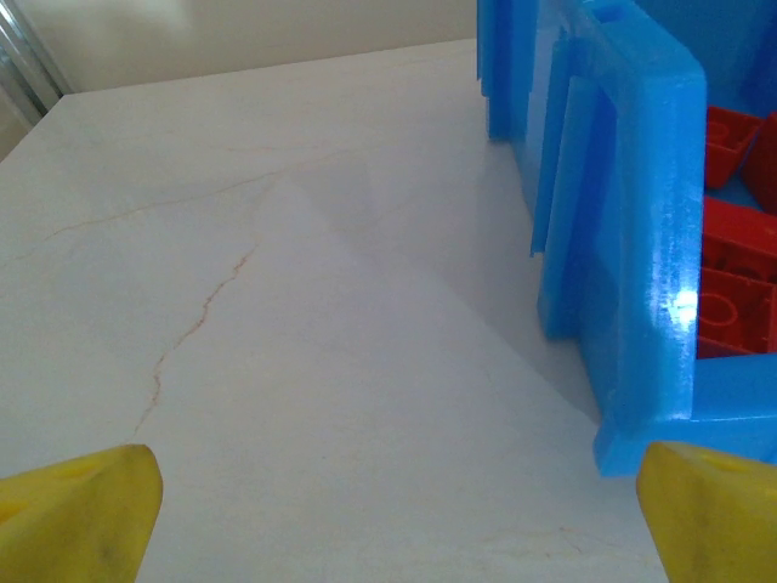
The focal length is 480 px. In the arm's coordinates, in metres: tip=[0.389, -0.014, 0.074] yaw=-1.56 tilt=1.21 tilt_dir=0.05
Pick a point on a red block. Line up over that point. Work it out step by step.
Red block: pixel (732, 130)
Going straight down, the gripper lands at: (420, 557)
Gap right in the picture ≈ 0.151 m
Gap up in the picture ≈ 0.159 m
Picture right, in the arm's axes = (cos(yaw), sin(yaw)) = (cos(-1.56), sin(-1.56)) = (0.011, -1.000)
Picture up, in the arm's axes = (-sin(yaw), cos(yaw)) = (1.000, 0.011)
Move = gap right * picture right + gap up * picture up = 0.151 * (0.011, -1.000) + 0.159 * (1.000, 0.011) = (0.161, -0.149) m
Target = tip + move = (0.389, -0.014) + (0.161, -0.149) = (0.550, -0.163) m
Length of the move = sqrt(0.161^2 + (-0.149)^2) = 0.219 m
Lined up before moving (within 0.02 m)? 0.219 >= 0.02, so no
